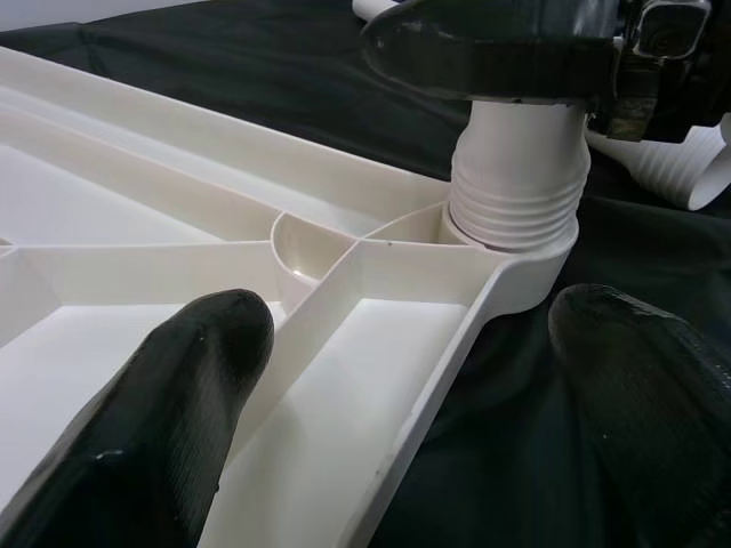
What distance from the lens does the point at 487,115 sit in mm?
137

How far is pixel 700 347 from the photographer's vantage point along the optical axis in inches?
2.62

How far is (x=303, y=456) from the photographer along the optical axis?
0.132 m

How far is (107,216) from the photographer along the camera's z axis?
0.214 metres

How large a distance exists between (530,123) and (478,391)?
3.73 inches

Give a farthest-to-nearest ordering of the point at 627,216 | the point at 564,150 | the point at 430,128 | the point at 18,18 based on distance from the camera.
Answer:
1. the point at 18,18
2. the point at 430,128
3. the point at 627,216
4. the point at 564,150

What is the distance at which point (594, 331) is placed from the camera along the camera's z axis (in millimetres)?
83

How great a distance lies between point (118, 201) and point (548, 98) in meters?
0.203

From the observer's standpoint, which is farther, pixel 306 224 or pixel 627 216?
pixel 627 216

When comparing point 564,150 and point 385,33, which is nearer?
point 385,33

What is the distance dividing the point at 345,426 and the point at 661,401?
92 millimetres

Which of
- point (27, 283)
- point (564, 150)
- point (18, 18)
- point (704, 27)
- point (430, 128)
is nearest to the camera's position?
point (704, 27)

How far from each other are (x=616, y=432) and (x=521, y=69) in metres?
0.071

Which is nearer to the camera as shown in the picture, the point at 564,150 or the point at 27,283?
the point at 564,150

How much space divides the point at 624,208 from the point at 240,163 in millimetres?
201

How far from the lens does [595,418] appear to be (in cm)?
8.2

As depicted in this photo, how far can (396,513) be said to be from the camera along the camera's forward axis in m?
0.140

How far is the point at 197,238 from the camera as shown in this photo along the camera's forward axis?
0.201 meters

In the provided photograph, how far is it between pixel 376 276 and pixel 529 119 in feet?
0.247

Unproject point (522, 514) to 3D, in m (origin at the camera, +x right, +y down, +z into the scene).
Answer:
(0.047, 0.075, 0.143)

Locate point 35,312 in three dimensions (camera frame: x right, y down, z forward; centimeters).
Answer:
(-12.7, 1.5, 17.3)

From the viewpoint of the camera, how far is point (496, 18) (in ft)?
0.294

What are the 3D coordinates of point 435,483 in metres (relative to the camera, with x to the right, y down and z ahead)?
(0.020, 0.067, 0.148)
